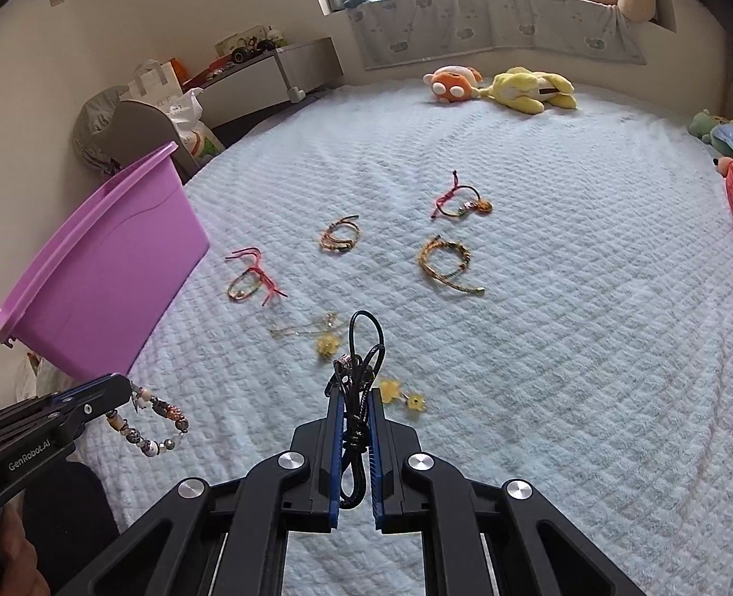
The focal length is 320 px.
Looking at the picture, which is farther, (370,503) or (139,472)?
(139,472)

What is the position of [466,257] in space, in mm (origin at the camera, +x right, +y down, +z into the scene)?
(100, -42, 308)

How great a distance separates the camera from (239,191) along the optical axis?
0.592 meters

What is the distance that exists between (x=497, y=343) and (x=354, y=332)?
124 mm

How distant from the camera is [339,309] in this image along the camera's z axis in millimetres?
307

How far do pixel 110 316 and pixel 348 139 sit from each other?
57.5 centimetres

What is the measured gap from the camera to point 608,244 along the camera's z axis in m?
0.284

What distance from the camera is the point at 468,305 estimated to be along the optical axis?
274mm

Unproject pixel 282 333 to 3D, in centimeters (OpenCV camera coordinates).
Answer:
(-8.2, 3.4, 30.2)

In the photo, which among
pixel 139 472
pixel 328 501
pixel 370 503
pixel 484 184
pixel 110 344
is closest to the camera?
pixel 328 501

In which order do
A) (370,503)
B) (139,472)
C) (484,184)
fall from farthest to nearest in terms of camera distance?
1. (484,184)
2. (139,472)
3. (370,503)

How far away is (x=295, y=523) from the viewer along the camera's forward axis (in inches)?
2.41

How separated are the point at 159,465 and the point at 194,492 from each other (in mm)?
258

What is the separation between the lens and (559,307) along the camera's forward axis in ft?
0.820

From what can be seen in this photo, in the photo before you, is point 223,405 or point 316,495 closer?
point 316,495

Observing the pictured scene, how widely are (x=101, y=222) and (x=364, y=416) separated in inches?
14.46

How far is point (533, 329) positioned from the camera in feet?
0.792

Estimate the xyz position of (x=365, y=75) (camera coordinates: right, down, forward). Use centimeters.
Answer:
(0.6, -96.2, 112.6)

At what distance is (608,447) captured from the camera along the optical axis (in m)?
0.159

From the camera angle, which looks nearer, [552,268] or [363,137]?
[552,268]

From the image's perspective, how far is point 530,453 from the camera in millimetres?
178

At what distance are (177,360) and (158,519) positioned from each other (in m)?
0.315

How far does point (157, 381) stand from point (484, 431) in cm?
33.4
